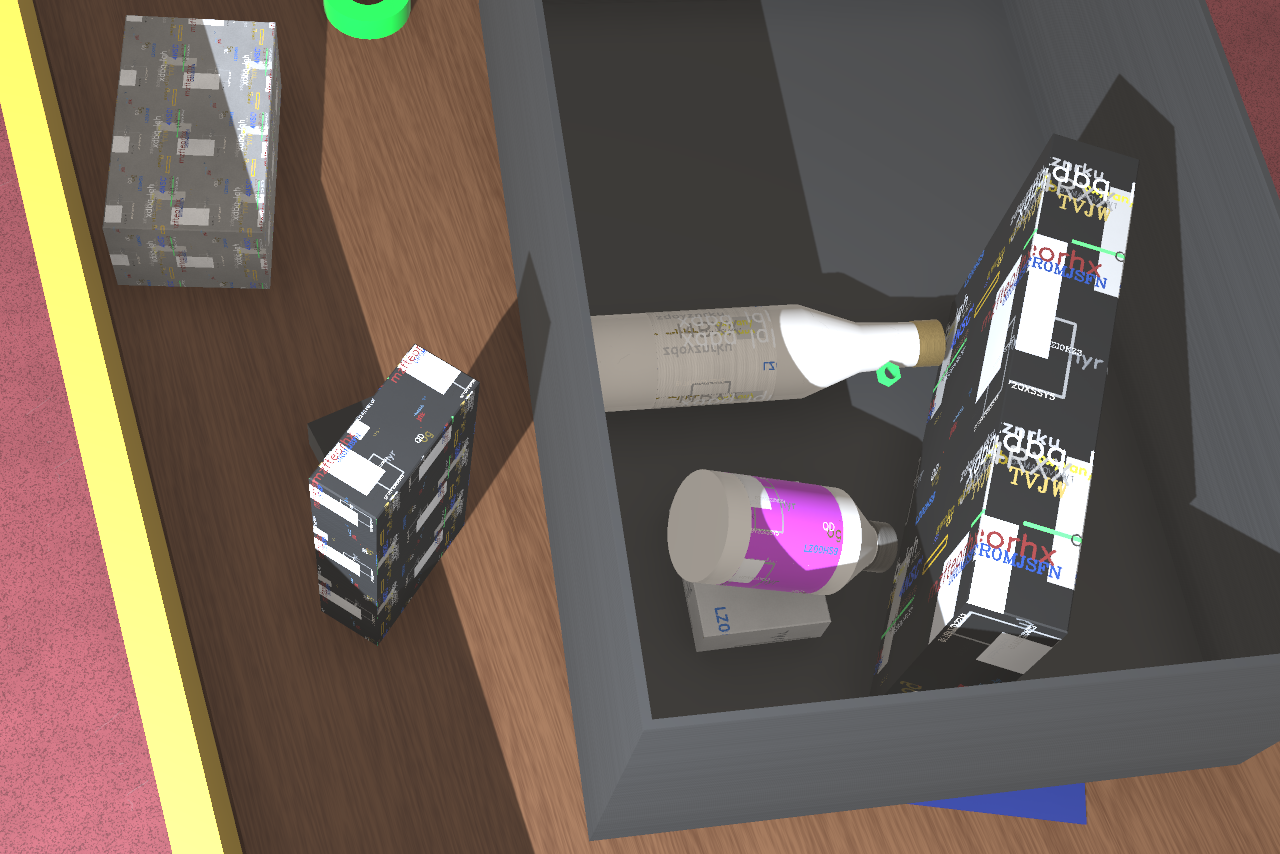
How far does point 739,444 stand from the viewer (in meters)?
1.049

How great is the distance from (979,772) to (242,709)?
0.414 meters

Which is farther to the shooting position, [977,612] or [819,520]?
[819,520]

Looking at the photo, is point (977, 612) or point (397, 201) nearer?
point (977, 612)

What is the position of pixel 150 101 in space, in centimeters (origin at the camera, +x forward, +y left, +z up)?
(102.8, 30.5, 20.3)

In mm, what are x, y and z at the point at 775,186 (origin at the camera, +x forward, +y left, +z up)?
(1143, -94, 167)

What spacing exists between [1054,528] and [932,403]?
252 millimetres

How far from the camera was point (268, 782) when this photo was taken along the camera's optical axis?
91.7cm

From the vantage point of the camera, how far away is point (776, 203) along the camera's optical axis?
1.137m

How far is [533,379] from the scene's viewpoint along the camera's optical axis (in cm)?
102.6

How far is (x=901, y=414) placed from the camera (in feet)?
3.527

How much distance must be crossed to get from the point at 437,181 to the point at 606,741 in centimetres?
44.0

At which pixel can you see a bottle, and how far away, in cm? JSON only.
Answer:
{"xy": [773, 534], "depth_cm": 90.6}

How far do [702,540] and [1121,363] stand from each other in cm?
36.1

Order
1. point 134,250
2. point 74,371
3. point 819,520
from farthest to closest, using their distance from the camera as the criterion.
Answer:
point 134,250, point 819,520, point 74,371

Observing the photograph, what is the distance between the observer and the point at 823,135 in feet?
3.834

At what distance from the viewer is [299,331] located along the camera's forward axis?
1046 mm

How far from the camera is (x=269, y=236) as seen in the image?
104.4 cm
